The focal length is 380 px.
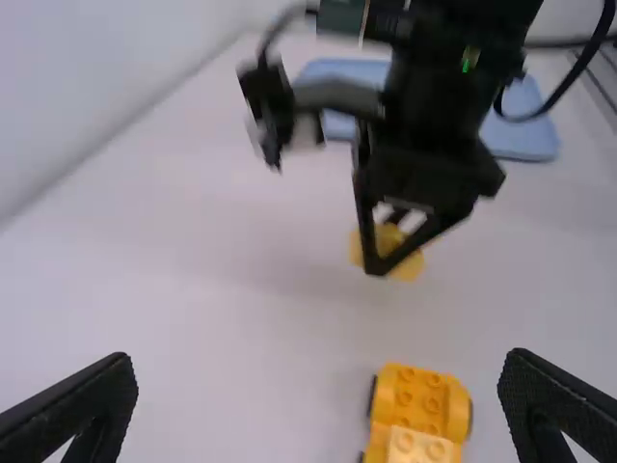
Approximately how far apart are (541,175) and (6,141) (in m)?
0.603

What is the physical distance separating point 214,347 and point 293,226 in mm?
146

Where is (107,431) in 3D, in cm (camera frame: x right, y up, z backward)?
(-4.7, -4.4, -8.3)

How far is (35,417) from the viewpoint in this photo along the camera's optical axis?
63mm

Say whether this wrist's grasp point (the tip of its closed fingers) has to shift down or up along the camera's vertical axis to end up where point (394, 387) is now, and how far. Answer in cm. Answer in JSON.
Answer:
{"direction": "down", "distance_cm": 5.9}

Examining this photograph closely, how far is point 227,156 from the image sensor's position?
48.2cm

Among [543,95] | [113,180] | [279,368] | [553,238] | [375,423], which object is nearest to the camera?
[375,423]

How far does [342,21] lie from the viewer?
0.178 m

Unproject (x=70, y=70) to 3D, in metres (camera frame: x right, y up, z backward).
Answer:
(-0.308, 0.206, -0.466)

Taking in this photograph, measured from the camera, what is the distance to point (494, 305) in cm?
30.9

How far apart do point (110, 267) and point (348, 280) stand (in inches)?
8.66

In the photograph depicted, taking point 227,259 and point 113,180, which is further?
point 113,180

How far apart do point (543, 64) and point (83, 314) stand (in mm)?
826

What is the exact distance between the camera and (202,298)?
0.319 m

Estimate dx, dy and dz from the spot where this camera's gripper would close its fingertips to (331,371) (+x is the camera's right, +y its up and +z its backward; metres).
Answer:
(0.010, -0.064, -0.175)

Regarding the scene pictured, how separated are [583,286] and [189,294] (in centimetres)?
33.9

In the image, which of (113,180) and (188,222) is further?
(113,180)

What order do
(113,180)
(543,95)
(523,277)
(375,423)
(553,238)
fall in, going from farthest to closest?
(543,95) → (113,180) → (553,238) → (523,277) → (375,423)

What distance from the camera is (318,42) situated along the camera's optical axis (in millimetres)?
806

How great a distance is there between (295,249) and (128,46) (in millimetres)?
433

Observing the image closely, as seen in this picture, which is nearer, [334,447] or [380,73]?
[334,447]

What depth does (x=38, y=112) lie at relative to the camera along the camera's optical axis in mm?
434

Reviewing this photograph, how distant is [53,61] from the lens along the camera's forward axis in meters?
0.442

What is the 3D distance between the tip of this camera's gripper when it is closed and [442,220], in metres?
0.139

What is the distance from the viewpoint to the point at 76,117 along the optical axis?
48.4 cm

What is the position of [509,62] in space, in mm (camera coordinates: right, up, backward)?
(86, 77, -166)

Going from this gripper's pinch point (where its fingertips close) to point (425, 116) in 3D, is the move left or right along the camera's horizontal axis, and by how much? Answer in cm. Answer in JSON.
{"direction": "right", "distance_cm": 5.2}
